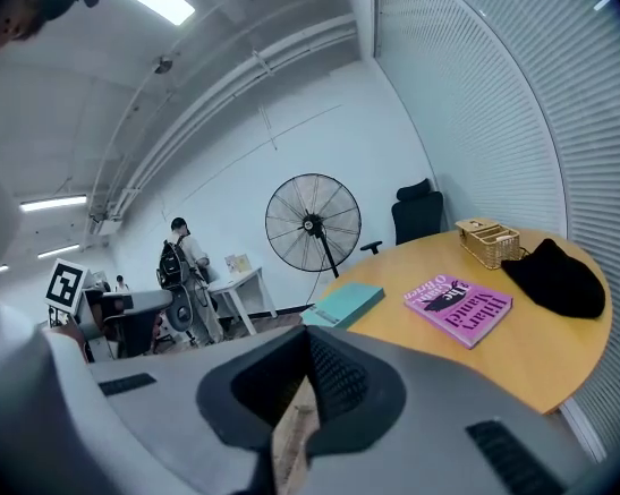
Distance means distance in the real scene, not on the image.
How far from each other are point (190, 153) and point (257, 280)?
6.895ft

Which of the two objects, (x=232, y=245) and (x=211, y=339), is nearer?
(x=211, y=339)

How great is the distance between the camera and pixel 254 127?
1.723m

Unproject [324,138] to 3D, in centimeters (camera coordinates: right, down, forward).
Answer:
(15.0, -110.9, 156.2)

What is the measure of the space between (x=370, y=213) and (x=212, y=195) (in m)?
1.992

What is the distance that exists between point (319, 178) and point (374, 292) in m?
0.916

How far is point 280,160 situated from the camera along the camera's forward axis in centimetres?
174.1

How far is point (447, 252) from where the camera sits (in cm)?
60.0

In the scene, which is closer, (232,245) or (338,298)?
(338,298)

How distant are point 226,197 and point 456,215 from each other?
7.915ft

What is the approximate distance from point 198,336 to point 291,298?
4.007 ft

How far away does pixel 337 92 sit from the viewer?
4.587ft

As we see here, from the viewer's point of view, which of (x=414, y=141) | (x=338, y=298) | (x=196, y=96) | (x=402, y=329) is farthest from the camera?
(x=196, y=96)

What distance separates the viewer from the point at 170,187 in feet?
7.450

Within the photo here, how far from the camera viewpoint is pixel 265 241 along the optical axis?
2.013 metres

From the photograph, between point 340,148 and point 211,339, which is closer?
point 340,148

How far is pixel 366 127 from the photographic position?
4.610 feet

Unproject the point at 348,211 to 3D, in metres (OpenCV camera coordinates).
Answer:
(0.272, -0.255, 1.177)

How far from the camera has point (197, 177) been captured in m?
2.081

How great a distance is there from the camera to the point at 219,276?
92.30 inches

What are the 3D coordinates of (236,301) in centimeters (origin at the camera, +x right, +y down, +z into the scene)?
(-76.5, 57.1, 167.9)

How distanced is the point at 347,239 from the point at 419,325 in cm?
93.1

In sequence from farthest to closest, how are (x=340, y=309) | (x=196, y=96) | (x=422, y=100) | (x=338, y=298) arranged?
1. (x=196, y=96)
2. (x=422, y=100)
3. (x=338, y=298)
4. (x=340, y=309)
